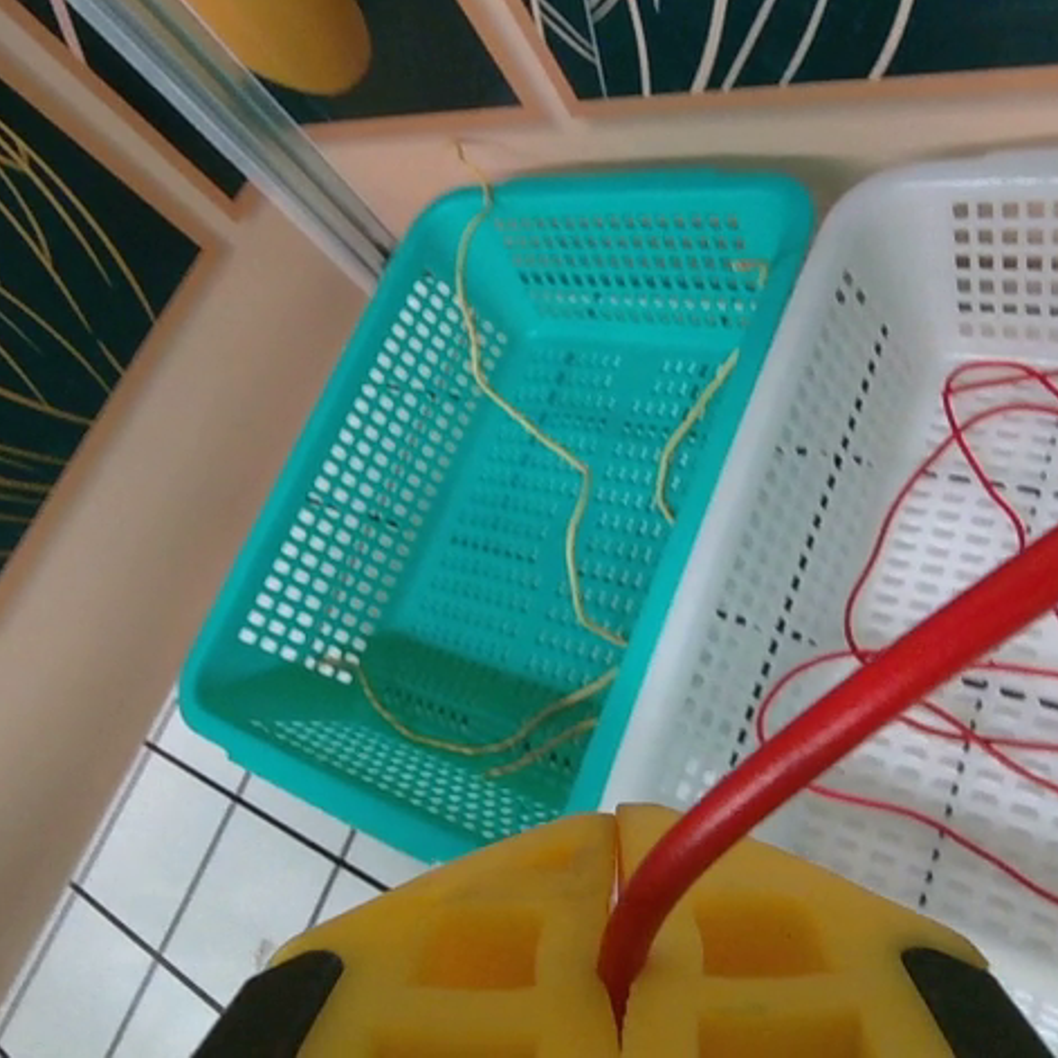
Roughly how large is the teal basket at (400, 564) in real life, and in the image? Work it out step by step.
Real size: about 35.6 cm
Opposite edges: (357, 828), (601, 178)
Size in pixels = sqrt((601 - 357)^2 + (828 - 178)^2) = 694 px
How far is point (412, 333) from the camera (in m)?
0.549
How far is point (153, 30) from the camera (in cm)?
57.7
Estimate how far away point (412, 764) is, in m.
0.454
